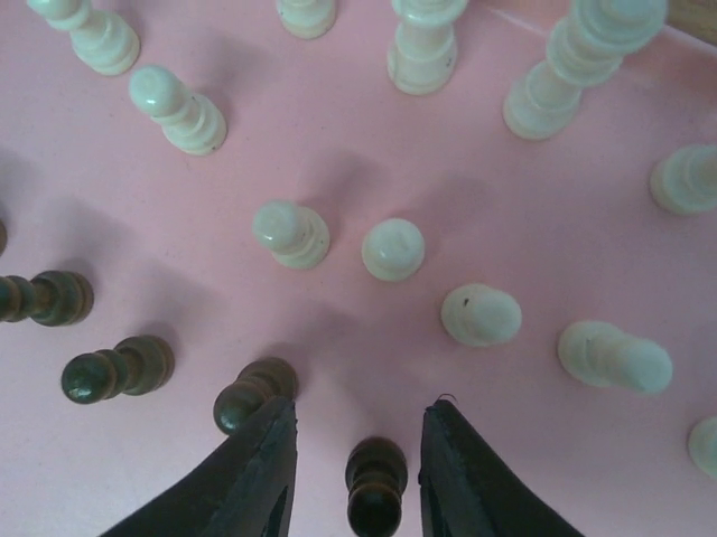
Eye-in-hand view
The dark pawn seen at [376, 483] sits 9.1 cm from the camera.
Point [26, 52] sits 12.7 cm from the camera.
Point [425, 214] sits 11.6 cm from the camera.
